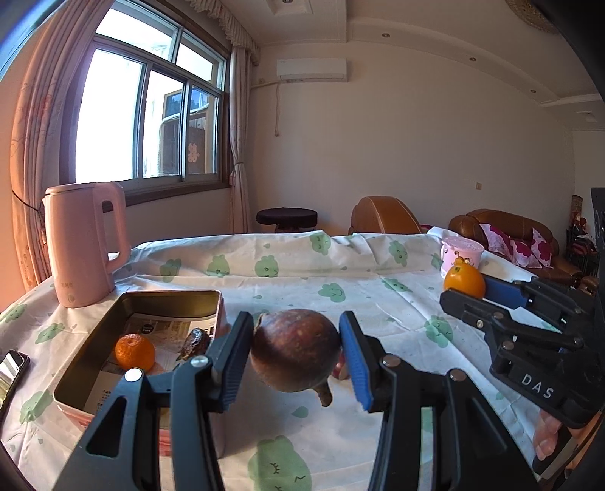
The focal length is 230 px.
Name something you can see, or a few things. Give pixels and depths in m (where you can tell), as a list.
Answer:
- pink kettle (81, 242)
- white cloth (287, 272): 0.434 m
- round dark brown fruit (295, 349): 0.099 m
- open metal tin (170, 298): 0.272 m
- phone (11, 368)

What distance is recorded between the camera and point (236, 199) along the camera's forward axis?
2.301m

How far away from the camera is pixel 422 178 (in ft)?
7.254

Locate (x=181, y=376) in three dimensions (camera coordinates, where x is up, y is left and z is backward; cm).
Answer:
(-4.1, 4.0, -6.5)

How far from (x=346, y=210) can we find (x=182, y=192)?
1.710m

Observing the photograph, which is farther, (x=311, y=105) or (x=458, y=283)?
(x=311, y=105)

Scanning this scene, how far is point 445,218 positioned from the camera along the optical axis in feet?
7.544

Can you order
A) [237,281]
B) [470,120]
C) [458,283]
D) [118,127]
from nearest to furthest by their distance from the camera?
1. [458,283]
2. [237,281]
3. [118,127]
4. [470,120]

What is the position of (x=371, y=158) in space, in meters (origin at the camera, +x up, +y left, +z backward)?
(1.096, -0.828, -2.258)

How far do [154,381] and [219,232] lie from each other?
2254 mm

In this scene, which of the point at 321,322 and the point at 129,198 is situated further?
the point at 129,198

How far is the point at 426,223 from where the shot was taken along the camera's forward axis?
2367 mm

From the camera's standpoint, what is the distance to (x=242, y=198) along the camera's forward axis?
7.579 ft

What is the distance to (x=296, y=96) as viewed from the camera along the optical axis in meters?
2.155

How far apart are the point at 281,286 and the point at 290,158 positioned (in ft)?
7.654

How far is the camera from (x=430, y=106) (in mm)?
1896

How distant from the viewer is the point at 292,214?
2.124m

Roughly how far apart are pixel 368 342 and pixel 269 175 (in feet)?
8.639
